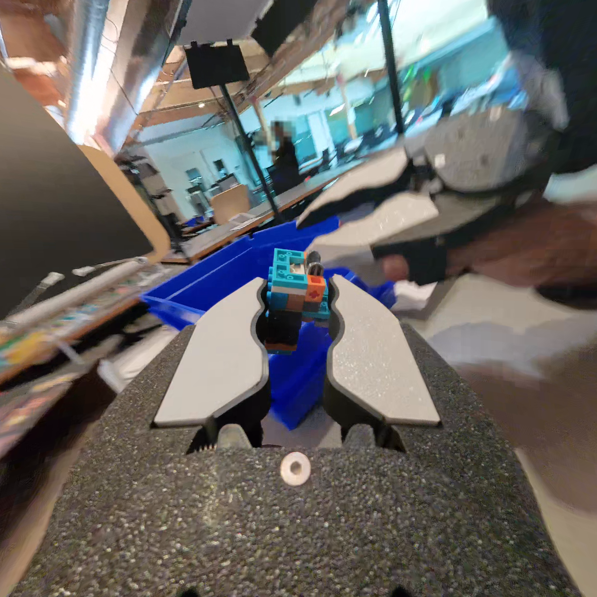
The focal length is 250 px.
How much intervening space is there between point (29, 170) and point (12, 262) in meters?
0.154

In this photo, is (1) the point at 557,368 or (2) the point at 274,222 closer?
(1) the point at 557,368

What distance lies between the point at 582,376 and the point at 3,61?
15.605 ft

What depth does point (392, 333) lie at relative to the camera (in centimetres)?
8.9

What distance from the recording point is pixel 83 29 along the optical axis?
230.0 centimetres

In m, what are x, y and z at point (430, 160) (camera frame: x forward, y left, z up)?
(0.156, -0.082, 0.086)

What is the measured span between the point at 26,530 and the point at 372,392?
0.397 metres

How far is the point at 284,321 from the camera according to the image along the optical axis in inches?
4.81

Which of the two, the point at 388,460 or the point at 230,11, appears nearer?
the point at 388,460

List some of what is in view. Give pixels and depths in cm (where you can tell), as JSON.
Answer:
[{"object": "blue bin", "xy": [206, 284], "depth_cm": 43.3}, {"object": "person", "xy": [284, 155]}, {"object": "grey table", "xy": [484, 339], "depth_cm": 25.5}]

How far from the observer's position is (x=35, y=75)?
3.722 metres

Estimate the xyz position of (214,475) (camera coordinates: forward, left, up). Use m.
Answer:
(0.049, 0.016, -0.034)

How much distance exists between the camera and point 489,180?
130 mm

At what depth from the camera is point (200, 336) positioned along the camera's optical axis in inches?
3.47

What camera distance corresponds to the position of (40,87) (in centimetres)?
378.6

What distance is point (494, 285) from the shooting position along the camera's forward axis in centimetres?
31.5

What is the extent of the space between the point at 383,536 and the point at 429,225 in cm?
13.8

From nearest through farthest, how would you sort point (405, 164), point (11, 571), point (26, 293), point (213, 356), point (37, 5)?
1. point (213, 356)
2. point (405, 164)
3. point (11, 571)
4. point (26, 293)
5. point (37, 5)
